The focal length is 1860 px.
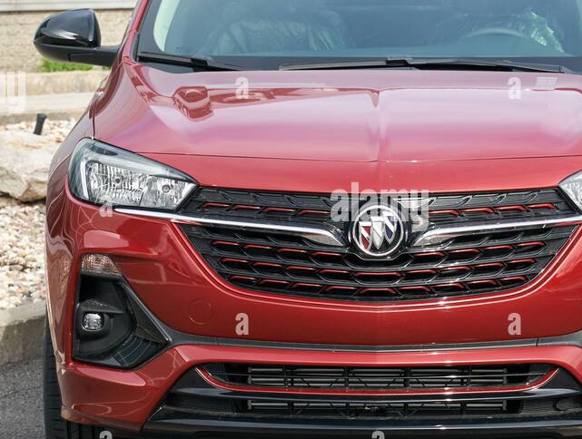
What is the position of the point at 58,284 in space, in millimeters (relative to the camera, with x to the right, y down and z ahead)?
(-665, 186, 5360)

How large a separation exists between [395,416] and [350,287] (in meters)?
0.39

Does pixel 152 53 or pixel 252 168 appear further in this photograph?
pixel 152 53

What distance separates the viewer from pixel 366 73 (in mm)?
5840

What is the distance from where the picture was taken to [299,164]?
5.11 metres

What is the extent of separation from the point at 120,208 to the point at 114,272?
18cm

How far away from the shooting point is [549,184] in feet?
16.7

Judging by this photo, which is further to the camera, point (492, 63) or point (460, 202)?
point (492, 63)

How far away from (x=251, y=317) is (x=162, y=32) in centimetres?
153

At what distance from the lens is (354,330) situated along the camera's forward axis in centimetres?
502

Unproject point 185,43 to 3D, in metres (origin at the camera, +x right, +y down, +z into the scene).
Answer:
(-0.35, -0.58, 6.19)

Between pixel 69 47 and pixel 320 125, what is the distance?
4.86 ft

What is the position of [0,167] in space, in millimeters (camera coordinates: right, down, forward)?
(-1553, -279, 10044)

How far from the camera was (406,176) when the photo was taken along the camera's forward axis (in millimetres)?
5060

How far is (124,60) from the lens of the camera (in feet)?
20.1

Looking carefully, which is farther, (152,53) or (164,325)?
(152,53)

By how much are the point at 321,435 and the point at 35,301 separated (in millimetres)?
3096

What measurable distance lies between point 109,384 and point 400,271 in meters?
0.89

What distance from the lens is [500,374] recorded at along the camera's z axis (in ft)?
16.7

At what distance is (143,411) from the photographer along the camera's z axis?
5209 millimetres

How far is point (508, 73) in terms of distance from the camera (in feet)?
19.3
